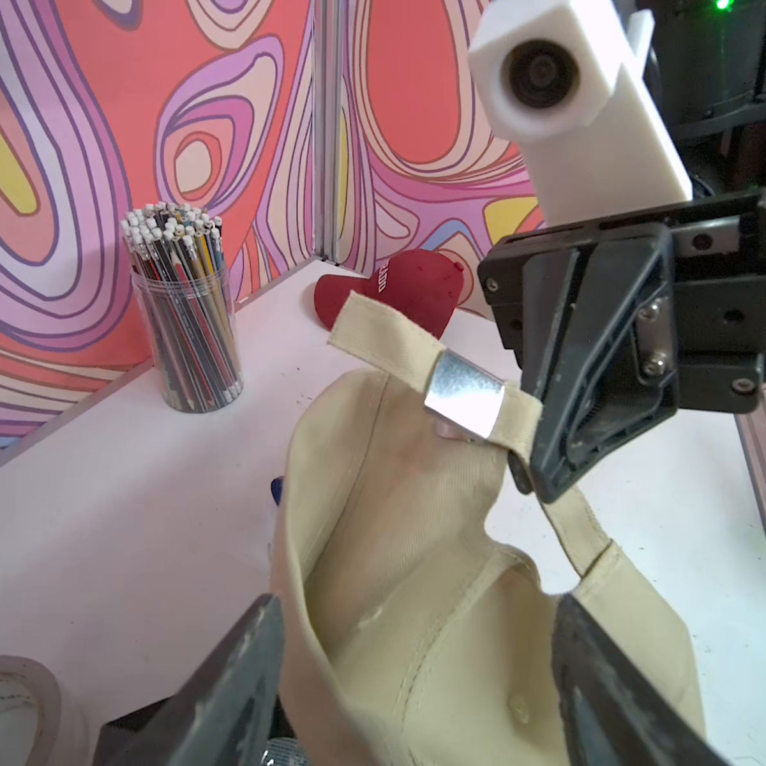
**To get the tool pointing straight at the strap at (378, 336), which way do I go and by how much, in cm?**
0.9 cm to the left, 4.4 cm up

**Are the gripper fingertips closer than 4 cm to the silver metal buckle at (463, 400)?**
no

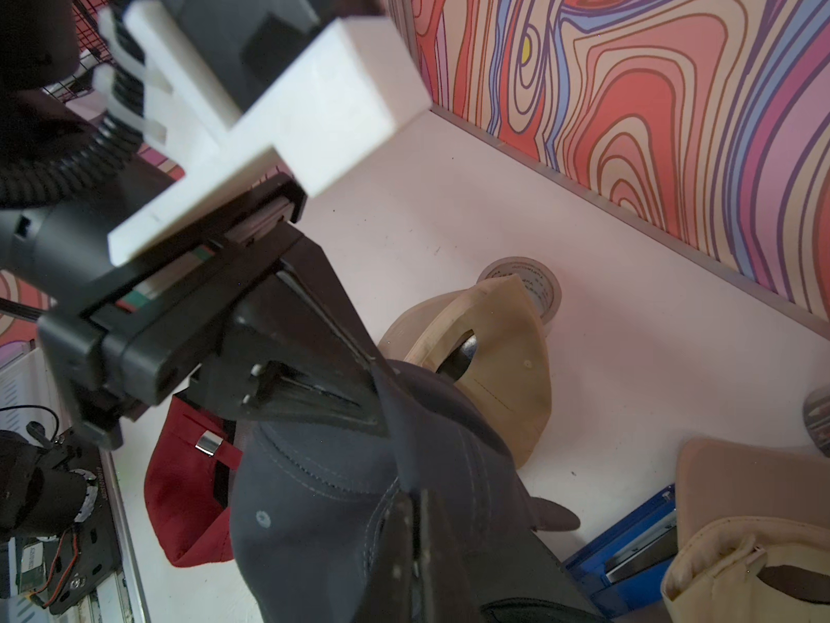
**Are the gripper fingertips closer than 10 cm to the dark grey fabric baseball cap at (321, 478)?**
yes

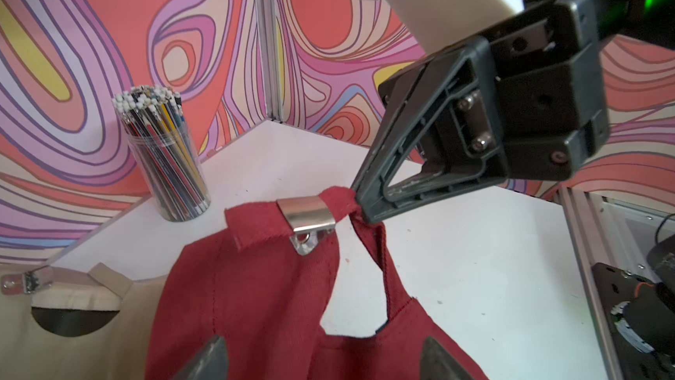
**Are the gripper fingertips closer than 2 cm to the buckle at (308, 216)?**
no

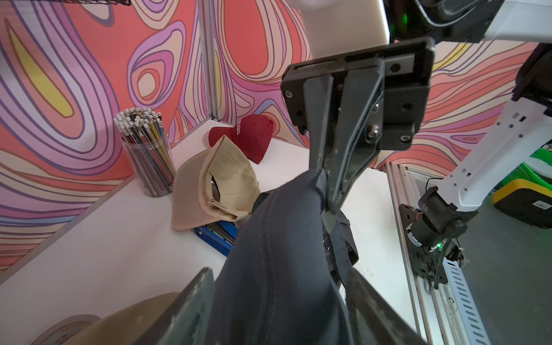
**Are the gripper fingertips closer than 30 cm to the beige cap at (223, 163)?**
no

